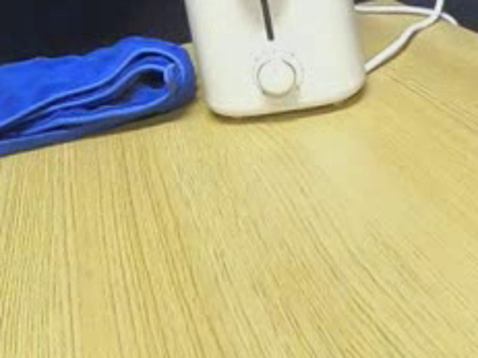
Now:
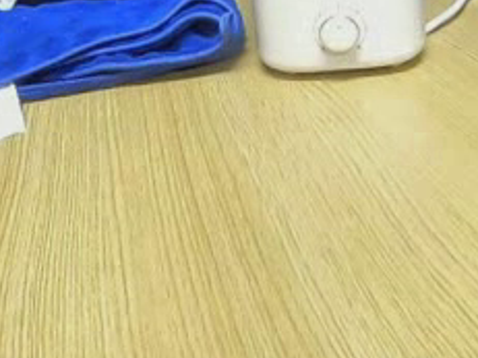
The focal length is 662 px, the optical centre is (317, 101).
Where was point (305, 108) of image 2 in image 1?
[247, 150]
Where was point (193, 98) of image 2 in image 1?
[143, 146]
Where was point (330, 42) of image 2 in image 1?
[268, 85]
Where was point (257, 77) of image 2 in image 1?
[204, 123]
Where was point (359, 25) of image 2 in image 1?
[295, 67]
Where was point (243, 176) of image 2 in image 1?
[184, 217]
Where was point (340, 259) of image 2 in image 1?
[268, 290]
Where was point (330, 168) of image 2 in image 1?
[266, 205]
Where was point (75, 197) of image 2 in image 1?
[30, 244]
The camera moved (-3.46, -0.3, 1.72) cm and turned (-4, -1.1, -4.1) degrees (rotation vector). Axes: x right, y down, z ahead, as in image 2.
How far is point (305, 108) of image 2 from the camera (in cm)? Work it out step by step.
Match in image 1: (247, 150)
Lens distortion: too large to triangulate
Depth ~ 46.8 cm
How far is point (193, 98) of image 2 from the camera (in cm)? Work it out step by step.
Match in image 1: (143, 146)
Lens distortion: too large to triangulate
Depth ~ 50.8 cm
